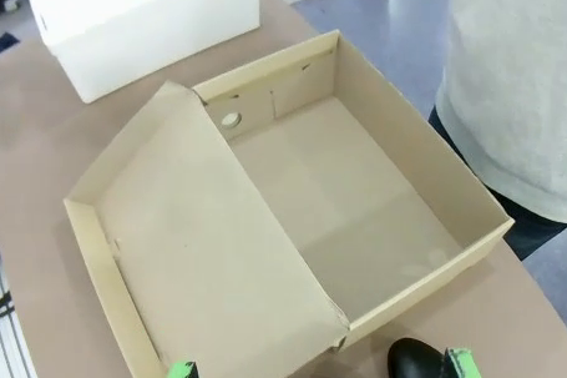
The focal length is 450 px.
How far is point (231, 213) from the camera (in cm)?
45.0
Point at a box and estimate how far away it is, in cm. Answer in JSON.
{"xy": [282, 276], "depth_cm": 41.2}
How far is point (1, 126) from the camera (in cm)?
65.5
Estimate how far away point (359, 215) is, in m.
0.56
